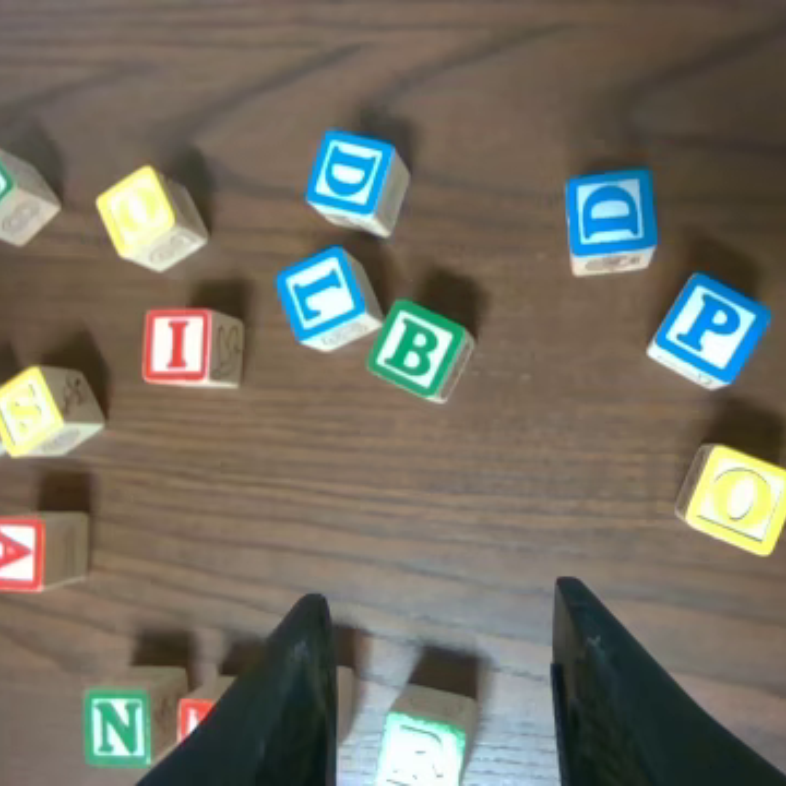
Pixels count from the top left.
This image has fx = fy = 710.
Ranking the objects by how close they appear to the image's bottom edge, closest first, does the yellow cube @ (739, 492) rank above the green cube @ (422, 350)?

yes

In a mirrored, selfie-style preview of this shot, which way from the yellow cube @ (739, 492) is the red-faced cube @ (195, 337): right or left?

right

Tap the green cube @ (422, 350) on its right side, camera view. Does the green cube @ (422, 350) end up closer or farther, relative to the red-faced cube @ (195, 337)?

closer

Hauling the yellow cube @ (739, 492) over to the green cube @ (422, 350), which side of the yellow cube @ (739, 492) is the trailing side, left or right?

right

